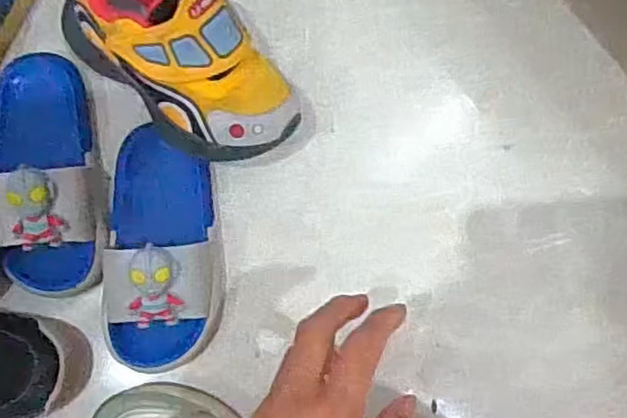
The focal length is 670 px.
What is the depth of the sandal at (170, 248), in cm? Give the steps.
Edge pixels: (157, 128), (156, 374)
Actual size ≈ 17.0 cm
Apparent size = √((157 − 156)² + (374 − 128)²) = 246 px
Depth = focal length × actual size / apparent size = 670 × 17.0 / 246 = 46.3 cm
